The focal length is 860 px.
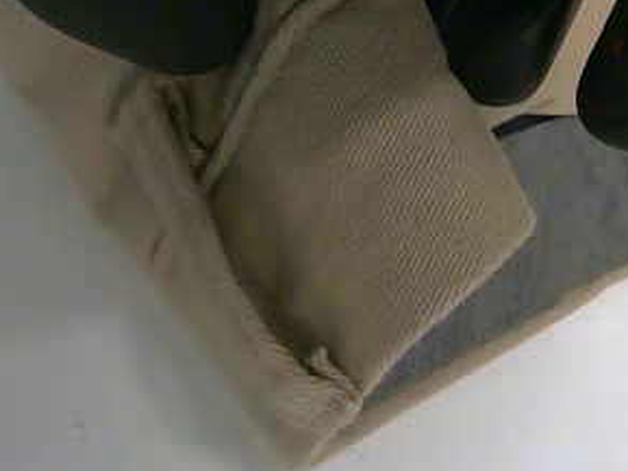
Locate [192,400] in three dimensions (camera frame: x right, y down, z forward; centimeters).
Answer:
(-2.1, 2.8, 15.4)

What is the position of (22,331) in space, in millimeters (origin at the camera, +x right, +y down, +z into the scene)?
(-47, 15, 144)

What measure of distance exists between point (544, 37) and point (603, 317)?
106 mm

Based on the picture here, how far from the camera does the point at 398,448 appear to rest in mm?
170

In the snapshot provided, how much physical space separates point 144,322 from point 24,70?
0.05 meters

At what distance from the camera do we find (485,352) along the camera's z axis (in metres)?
0.18

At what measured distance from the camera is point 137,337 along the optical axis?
15.2cm

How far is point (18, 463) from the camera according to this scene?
14.0 cm

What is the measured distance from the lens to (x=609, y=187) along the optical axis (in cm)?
21.3

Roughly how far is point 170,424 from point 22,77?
6.4 centimetres

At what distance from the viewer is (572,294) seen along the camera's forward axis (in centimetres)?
20.1

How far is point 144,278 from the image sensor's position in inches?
6.09

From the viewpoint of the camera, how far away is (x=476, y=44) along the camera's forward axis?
4.65 inches

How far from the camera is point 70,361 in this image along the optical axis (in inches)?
5.76

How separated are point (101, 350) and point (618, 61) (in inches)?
3.73

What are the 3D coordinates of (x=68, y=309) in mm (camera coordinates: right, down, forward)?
(-41, 12, 148)
